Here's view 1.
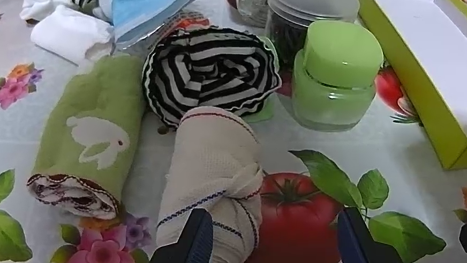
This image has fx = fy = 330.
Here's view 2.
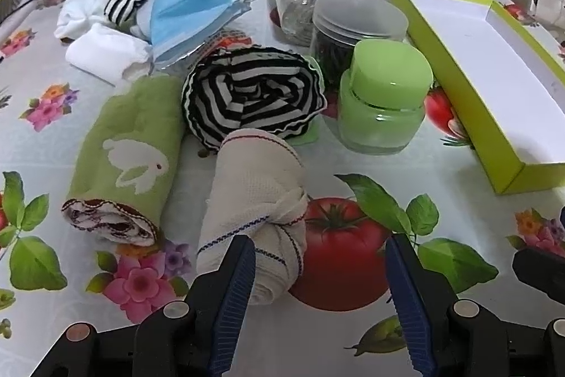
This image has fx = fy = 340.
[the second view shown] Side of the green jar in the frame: right.
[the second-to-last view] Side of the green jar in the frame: right.
